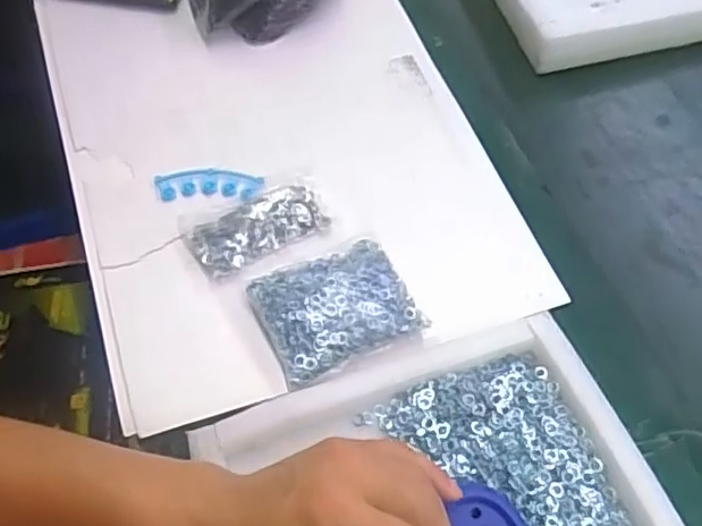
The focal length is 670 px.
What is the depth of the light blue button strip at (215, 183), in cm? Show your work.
Edges: (154, 187), (265, 183)
True span ≈ 10.2 cm
Span in pixels = √((265 - 154)² + (187 - 183)²) = 111 px
Depth = focal length · true span / span in pixels = 670 · 10.2 / 111 = 61.6 cm
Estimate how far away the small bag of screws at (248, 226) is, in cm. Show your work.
Edges: (194, 259), (319, 199)
True span ≈ 12.2 cm
Span in pixels = √((319 - 194)² + (259 - 199)²) = 139 px
Depth = focal length · true span / span in pixels = 670 · 12.2 / 139 = 58.8 cm
